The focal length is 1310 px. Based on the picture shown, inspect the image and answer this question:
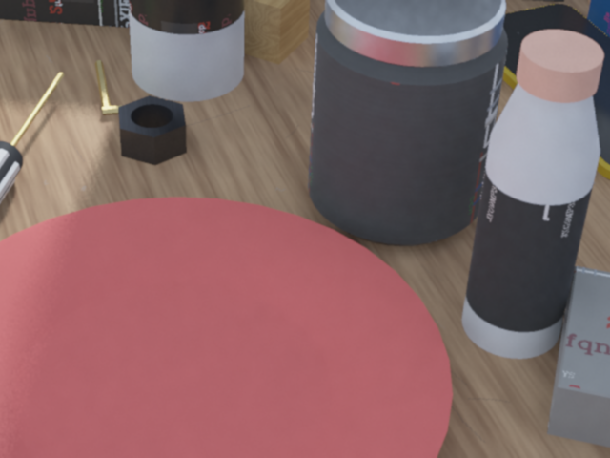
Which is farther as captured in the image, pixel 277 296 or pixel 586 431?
pixel 277 296

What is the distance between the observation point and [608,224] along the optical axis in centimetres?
61.8

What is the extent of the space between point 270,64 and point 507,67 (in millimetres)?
130

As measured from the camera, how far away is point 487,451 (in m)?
0.503

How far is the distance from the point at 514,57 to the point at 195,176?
200mm

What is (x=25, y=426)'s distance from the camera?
0.499 metres

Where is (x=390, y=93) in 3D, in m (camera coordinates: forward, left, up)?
(0.542, -0.035, 0.056)

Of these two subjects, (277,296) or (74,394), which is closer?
(74,394)

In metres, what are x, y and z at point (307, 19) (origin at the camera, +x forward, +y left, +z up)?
(0.732, -0.001, 0.117)

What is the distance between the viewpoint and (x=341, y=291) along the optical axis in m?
0.556

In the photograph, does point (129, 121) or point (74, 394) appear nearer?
point (74, 394)

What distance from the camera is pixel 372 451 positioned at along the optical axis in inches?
19.13

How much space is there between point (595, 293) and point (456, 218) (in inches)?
3.20

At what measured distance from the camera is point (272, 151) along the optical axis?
653 millimetres

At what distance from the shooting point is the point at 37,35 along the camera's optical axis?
2.396 feet

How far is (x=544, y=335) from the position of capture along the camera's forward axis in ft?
1.770

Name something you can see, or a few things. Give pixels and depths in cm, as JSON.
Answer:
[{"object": "jar", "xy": [404, 114], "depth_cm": 54.7}, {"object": "hex key", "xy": [104, 91], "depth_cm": 68.2}, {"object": "nut", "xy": [152, 130], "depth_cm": 63.3}]

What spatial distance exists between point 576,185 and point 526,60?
5.3 cm
